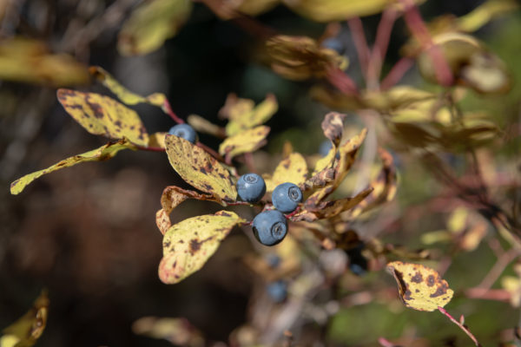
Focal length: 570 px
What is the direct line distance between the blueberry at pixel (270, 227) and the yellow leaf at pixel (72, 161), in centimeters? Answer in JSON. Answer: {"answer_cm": 4.5}
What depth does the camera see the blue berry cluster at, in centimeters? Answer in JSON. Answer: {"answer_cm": 12.8}
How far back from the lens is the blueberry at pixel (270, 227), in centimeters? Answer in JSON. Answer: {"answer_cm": 12.7}
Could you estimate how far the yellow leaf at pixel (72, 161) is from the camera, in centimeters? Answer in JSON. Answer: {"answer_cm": 11.9}
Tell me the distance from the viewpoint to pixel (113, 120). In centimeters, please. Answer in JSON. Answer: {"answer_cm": 14.2}
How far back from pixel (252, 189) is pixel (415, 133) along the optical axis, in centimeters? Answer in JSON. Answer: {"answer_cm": 2.6}
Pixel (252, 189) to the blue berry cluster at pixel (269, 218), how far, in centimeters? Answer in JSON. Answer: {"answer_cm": 0.8}
